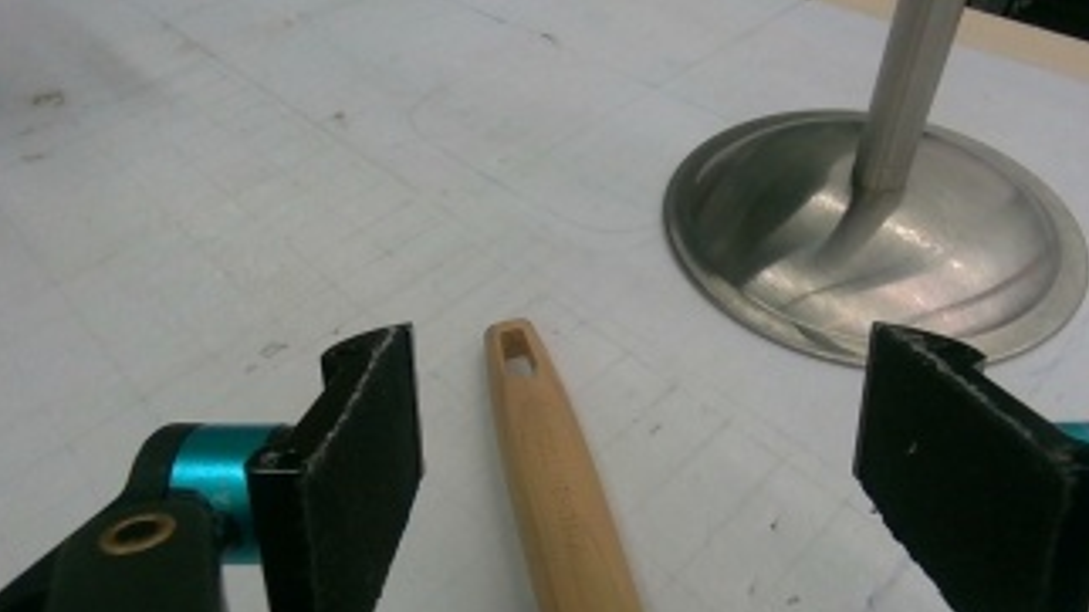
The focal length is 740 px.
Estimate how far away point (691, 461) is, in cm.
20.5
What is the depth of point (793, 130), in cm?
29.9
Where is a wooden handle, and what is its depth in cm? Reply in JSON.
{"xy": [586, 596], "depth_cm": 16.1}
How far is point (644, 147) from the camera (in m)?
0.308
